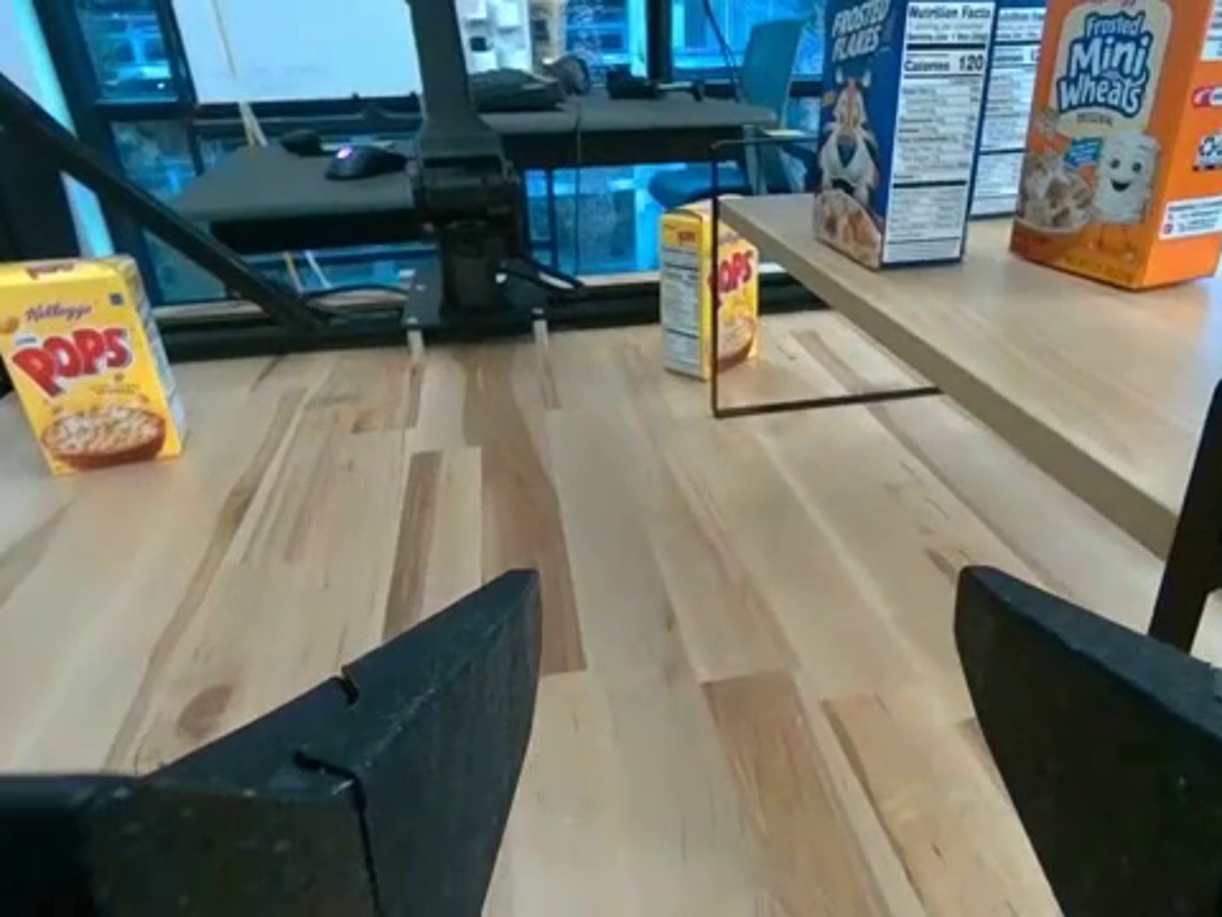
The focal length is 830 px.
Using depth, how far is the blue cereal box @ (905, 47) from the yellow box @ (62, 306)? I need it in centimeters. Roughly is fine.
48 centimeters.
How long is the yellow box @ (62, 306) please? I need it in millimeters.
124 millimeters.
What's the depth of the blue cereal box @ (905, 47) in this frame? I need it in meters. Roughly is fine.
0.31 meters.
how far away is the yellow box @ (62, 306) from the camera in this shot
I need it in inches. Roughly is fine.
19 inches.
